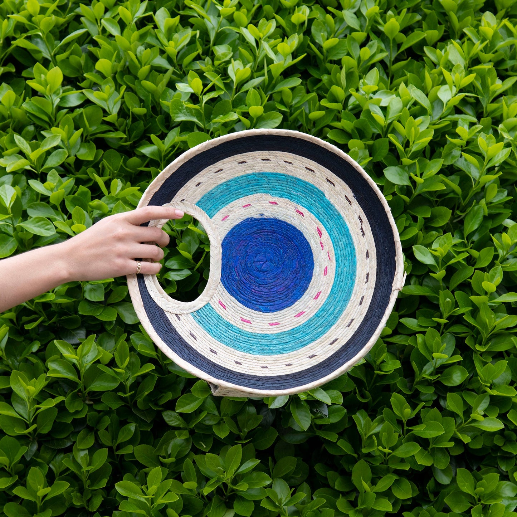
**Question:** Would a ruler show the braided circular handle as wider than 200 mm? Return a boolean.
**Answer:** false

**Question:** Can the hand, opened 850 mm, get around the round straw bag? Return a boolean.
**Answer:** true

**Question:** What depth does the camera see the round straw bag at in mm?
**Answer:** roughly 1170 mm

